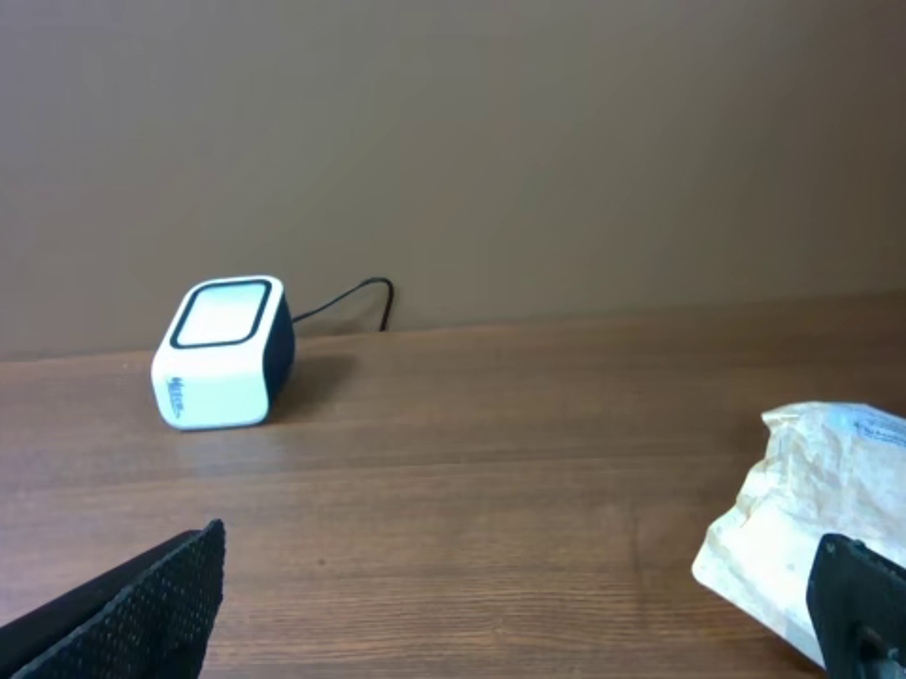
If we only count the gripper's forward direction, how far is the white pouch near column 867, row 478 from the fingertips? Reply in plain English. The white pouch: 20.1 cm.
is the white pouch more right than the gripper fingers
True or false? True.
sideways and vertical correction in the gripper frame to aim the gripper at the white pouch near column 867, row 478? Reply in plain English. Move the gripper 19.2 cm to the right and 13.7 cm down.
